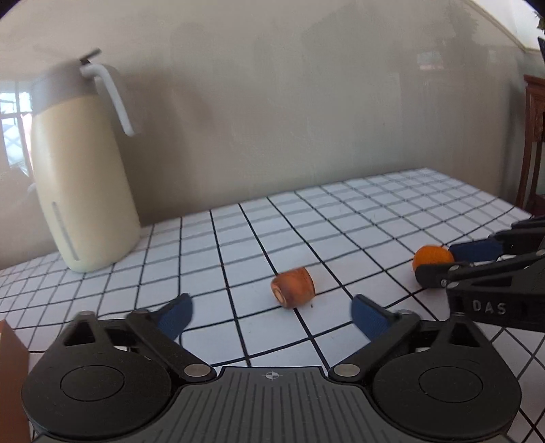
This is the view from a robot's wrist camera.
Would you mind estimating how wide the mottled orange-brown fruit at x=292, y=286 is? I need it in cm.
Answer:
3.2 centimetres
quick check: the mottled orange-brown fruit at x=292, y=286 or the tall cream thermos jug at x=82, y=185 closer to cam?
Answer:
The mottled orange-brown fruit
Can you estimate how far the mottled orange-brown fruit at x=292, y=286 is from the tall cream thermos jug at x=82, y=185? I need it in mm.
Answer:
261 millimetres
